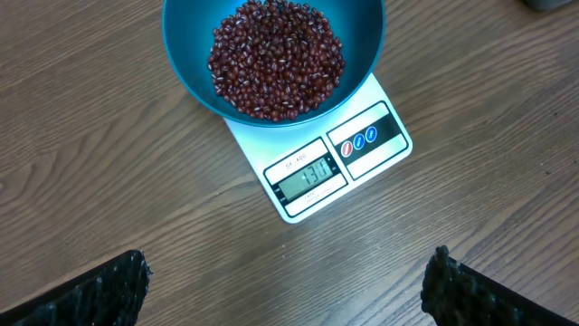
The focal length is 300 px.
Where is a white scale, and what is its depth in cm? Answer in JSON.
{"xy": [317, 158], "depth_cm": 29.2}
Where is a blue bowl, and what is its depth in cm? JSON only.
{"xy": [192, 16], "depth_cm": 24.7}
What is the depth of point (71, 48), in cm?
32.5
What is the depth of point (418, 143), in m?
0.313
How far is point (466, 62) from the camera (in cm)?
32.1
